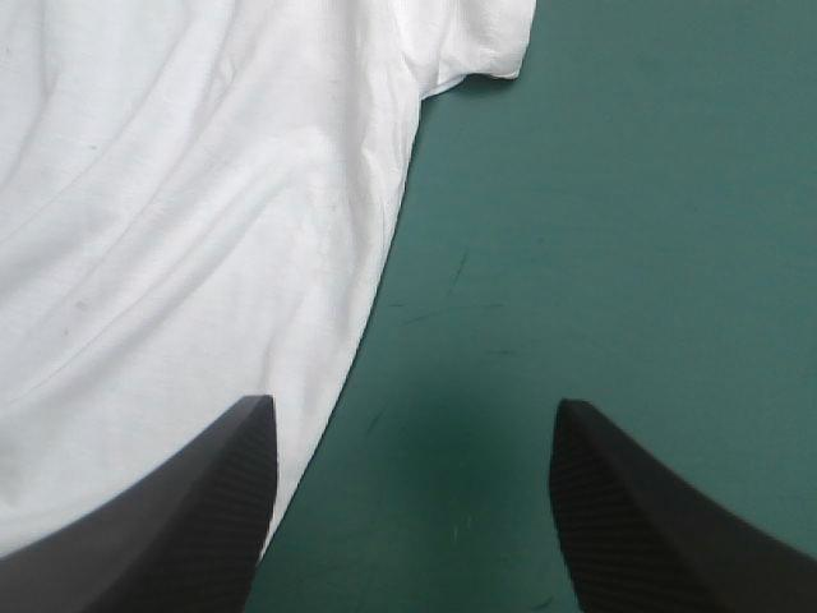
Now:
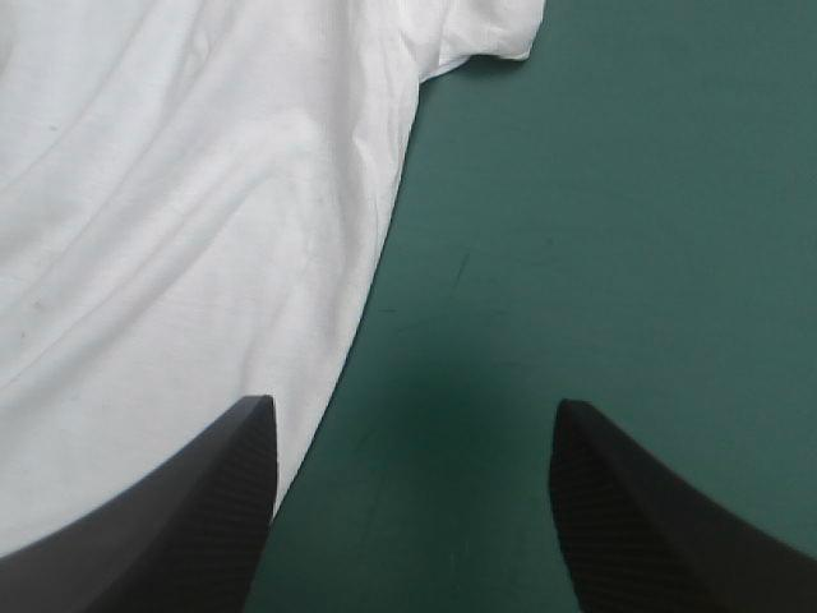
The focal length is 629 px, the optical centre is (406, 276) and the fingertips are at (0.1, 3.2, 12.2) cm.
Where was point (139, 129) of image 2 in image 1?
[171, 146]
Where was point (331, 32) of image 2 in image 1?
[341, 57]
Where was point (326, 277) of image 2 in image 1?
[338, 275]
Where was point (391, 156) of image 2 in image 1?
[396, 165]
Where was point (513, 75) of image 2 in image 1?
[507, 91]
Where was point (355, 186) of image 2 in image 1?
[364, 193]
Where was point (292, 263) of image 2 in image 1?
[309, 263]
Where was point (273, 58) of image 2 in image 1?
[290, 81]
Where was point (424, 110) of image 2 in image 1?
[425, 125]
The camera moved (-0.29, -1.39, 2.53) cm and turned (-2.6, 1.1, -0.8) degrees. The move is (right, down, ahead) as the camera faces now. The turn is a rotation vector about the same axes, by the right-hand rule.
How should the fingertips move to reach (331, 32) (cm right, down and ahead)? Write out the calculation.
Same point in image 1: (341, 57)
Lens distortion: small
Corrected for the turn = (341, 57) rotated by (2.6, -1.1, 0.8) degrees = (331, 23)
Shift in y = 23 − 32 = -9 px, too small to triangulate
Depth by eye ≈ 26.5 cm
Right of the camera = (x − centre x) × depth ÷ focal length = (331 − 406) × 26.5 ÷ 629 = -3.2 cm
Down from the camera = (y − centre y) × depth ÷ focal length = (32 − 276) × 26.5 ÷ 629 = -10.3 cm
From the fingertips = (right, down, depth) − fingertips = (-3.2, -10.3, 26.5) − (0.1, 3.2, 12.2) = (-3.3, -13.5, 14.3) cm
Would closing now pinch that exact spot? no
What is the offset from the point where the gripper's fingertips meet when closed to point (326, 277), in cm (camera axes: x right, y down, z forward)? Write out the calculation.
Same point in image 1: (338, 275)
Lens distortion: small
Corrected for the turn = (338, 275) rotated by (2.6, -1.1, 0.8) degrees = (326, 245)
Shift in y = 245 − 277 = -32 px
Pixels from centre = 245 − 276 = -31 px
Depth = (focal length × move down − pixels from centre × move ahead) ÷ shift = (629 × (-1.39) − (-31) × 2.53) ÷ (-32) = (-874.31 − (-78.43)) ÷ (-32) = -795.88 ÷ (-32) = 24.9 cm
Right of the camera = (x − centre x) × depth ÷ focal length = (326 − 406) × 24.9 ÷ 629 = -3.2 cm
Down from the camera = (y − centre y) × depth ÷ focal length = (277 − 276) × 24.9 ÷ 629 = 0.0 cm
From the fingertips = (right, down, depth) − fingertips = (-3.2, 0.0, 24.9) − (0.1, 3.2, 12.2) = (-3.3, -3.2, 12.7) cm
Would closing now pinch that exact spot? no
